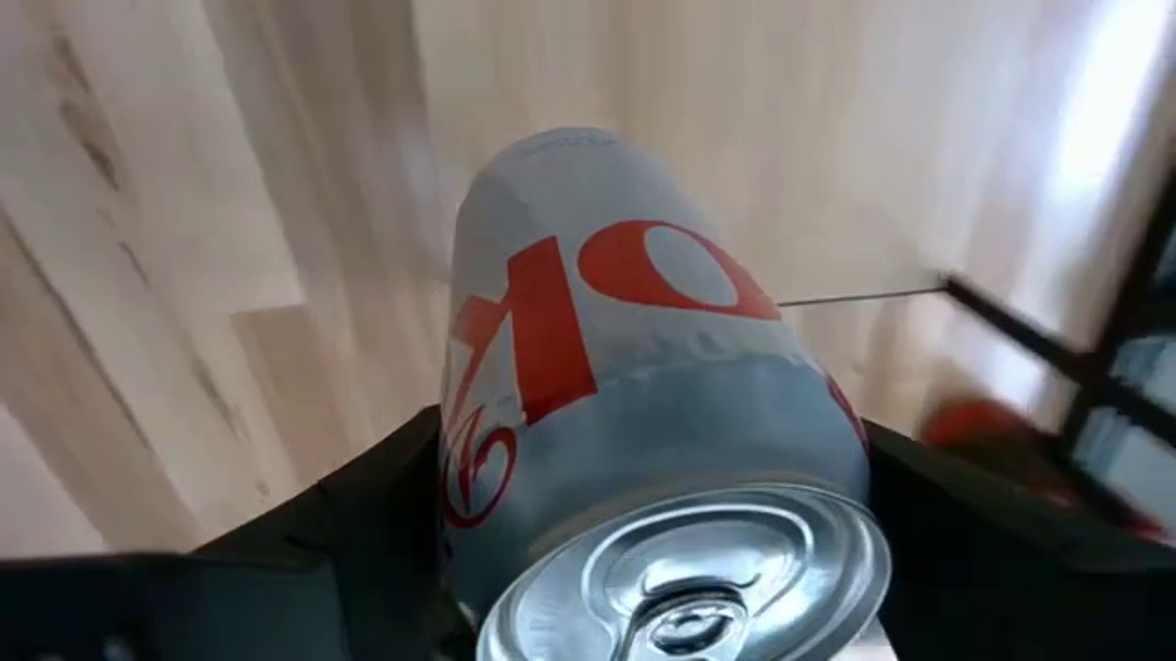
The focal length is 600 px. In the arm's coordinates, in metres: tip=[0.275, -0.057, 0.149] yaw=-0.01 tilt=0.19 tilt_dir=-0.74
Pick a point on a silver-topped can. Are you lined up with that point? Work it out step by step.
Silver-topped can: pixel (658, 529)
Spot straight below the gripper: (657, 431)
Gap right in the image ≈ -0.009 m
Gap up in the image ≈ 0.013 m (measured parallel to the ground, though from here the point appears below the landing spot)
Image right, in the arm's axes = (cos(yaw), sin(yaw)) = (cos(-0.01), sin(-0.01)) = (1.000, -0.010)
Image up, in the arm's axes = (-sin(yaw), cos(yaw)) = (0.010, 1.000)
Move = gap right × image right + gap up × image up = -0.009 × (1.000, -0.010) + 0.013 × (0.010, 1.000) = (-0.009, 0.013) m
New position = tip + move = (0.275, -0.057) + (-0.009, 0.013) = (0.266, -0.044) m
Distance to move = √((-0.009)² + 0.013²) = 0.016 m
Lined up (within 0.02 m)? 0.016 < 0.02, so yes
